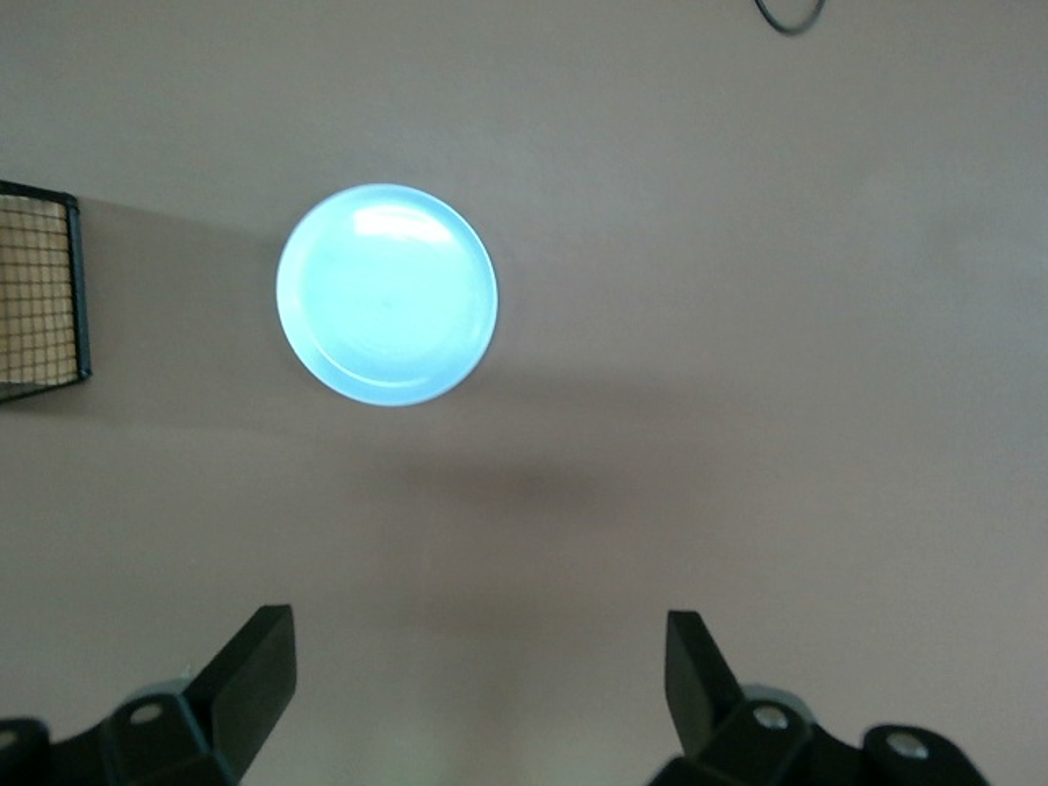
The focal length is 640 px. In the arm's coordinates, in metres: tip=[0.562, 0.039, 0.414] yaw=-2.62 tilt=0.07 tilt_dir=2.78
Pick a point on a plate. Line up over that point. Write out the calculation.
Plate: pixel (387, 293)
Going straight down, the gripper lands at: (491, 383)
Offset right in the image ≈ -0.089 m
Offset up in the image ≈ 0.081 m
Image right, in the arm's axes = (cos(yaw), sin(yaw)) = (cos(-2.62), sin(-2.62)) = (-0.867, -0.498)
Image up, in the arm's axes = (-sin(yaw), cos(yaw)) = (0.498, -0.867)
Move = offset right × image right + offset up × image up = -0.089 × (-0.867, -0.498) + 0.081 × (0.498, -0.867) = (0.118, -0.026) m
New position = tip + move = (0.562, 0.039) + (0.118, -0.026) = (0.680, 0.013) m
Length of the move = √(0.118² + (-0.026)²) = 0.121 m
Lined up already (within 0.02 m)? 0.121 ≥ 0.02, so no
